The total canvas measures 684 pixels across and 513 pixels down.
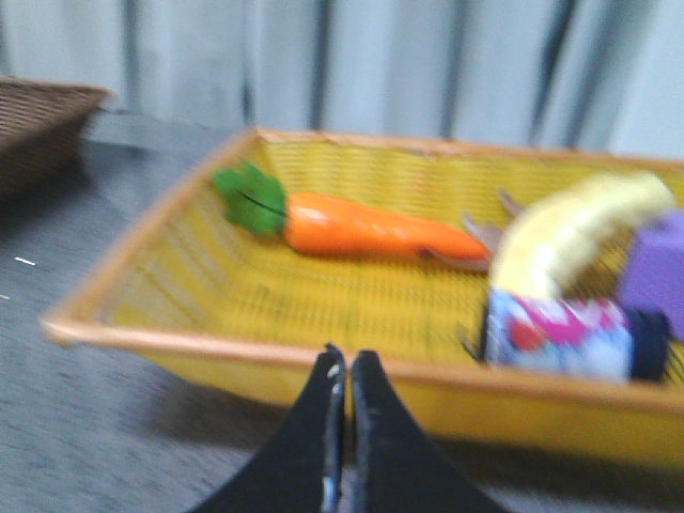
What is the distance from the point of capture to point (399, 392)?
0.632 feet

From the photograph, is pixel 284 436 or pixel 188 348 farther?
pixel 188 348

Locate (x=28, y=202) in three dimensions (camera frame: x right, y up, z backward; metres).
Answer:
(-0.265, 0.036, -0.440)

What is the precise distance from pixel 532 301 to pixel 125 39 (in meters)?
0.604

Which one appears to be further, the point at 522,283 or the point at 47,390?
the point at 522,283

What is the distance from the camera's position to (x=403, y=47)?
0.581 m

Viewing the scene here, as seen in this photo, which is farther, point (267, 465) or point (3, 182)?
point (3, 182)

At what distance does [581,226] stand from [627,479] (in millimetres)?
139

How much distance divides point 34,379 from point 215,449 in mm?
104

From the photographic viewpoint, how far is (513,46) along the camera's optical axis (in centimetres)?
57.4

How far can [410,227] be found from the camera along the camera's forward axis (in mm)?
356

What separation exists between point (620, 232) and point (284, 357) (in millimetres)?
222

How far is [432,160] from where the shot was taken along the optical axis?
423 millimetres

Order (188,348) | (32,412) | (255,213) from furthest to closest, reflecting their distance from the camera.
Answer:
(255,213), (32,412), (188,348)

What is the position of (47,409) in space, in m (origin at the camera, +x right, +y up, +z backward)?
(-0.138, -0.076, -0.244)

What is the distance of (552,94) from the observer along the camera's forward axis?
1.923ft

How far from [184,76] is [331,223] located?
0.385 m

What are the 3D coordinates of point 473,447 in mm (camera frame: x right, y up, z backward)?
(58, -91, -239)

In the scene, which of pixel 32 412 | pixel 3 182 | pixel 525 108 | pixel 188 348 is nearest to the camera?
pixel 188 348

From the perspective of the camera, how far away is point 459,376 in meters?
0.178

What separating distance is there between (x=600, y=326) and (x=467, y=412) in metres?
0.083

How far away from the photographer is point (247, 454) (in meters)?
0.230

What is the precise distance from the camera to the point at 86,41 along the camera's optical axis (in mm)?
652
